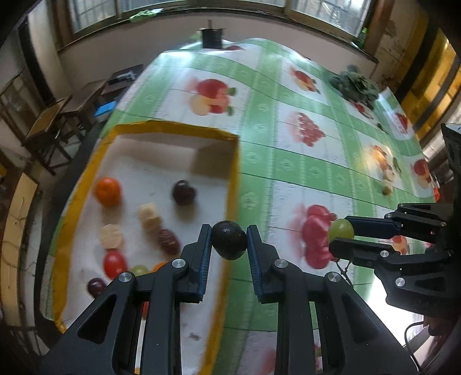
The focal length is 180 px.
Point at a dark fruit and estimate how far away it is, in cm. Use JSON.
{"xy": [229, 239], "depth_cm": 11.3}
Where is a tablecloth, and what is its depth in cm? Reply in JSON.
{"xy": [259, 150], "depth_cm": 26.4}
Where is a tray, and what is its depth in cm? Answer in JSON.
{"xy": [233, 179], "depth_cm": 19.5}
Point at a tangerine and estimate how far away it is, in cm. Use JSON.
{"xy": [107, 191], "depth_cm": 17.3}
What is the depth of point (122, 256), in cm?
16.1
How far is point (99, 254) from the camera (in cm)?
16.5
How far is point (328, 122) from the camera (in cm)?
32.0
